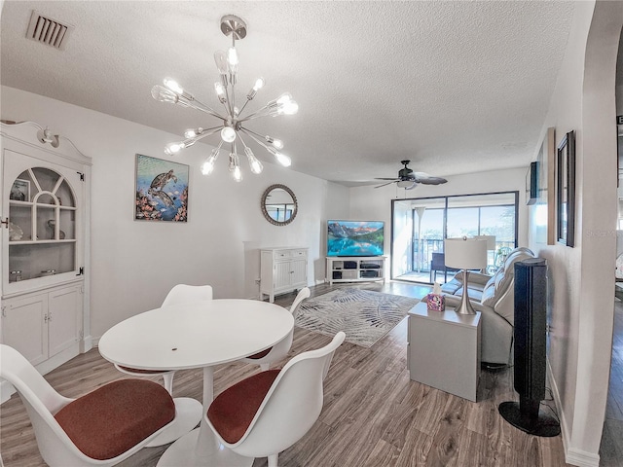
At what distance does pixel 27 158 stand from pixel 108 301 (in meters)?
1.52

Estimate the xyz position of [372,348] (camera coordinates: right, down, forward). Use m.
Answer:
(0.64, 1.22, 2.72)

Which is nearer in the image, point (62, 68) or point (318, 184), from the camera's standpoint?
point (62, 68)

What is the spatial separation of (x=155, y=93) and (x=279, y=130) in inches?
76.5

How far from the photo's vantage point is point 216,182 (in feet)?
12.4

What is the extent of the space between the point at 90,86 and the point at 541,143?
15.0 ft

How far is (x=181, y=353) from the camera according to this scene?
112 centimetres

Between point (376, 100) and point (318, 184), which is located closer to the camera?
point (376, 100)

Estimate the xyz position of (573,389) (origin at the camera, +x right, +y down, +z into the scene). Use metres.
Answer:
(1.42, 0.85, 1.40)

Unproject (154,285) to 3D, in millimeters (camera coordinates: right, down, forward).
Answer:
(-1911, 633, 3131)

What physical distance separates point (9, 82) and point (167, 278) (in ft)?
7.38

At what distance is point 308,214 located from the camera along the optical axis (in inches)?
223

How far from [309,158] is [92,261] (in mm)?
3164

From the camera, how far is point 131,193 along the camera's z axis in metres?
2.92

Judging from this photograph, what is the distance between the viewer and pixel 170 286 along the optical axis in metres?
3.28

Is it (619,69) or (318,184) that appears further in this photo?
(318,184)

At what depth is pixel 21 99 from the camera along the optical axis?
2254 mm

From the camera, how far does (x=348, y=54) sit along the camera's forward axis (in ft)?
5.83

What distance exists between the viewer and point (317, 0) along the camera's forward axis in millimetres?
1355

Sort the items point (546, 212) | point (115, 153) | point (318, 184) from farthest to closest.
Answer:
1. point (318, 184)
2. point (115, 153)
3. point (546, 212)

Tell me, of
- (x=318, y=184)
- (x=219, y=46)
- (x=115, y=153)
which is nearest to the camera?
(x=219, y=46)

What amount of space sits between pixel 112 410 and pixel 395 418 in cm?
161

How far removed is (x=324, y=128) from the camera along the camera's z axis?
3.07 metres
